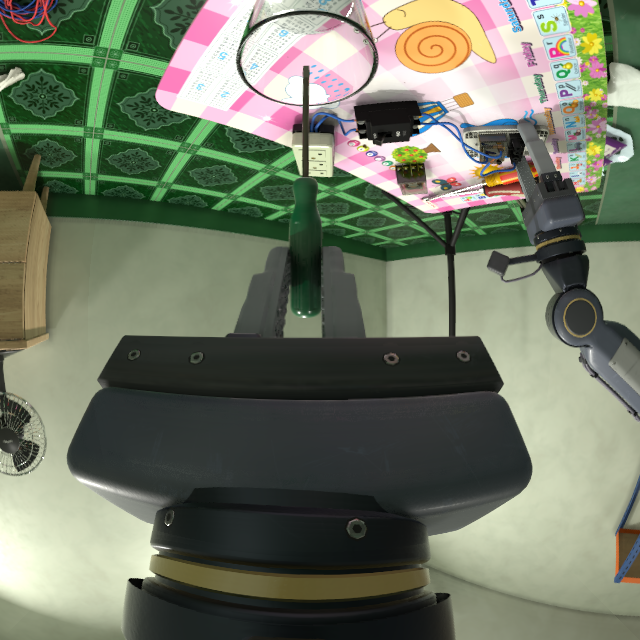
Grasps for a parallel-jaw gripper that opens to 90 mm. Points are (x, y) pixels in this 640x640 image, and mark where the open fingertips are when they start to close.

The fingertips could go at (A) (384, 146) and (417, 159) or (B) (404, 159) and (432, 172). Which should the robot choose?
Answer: B

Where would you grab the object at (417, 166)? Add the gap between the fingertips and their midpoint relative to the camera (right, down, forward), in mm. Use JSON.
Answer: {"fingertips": [[386, 172], [434, 165]], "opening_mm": 76, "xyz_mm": [139, -233, 399]}

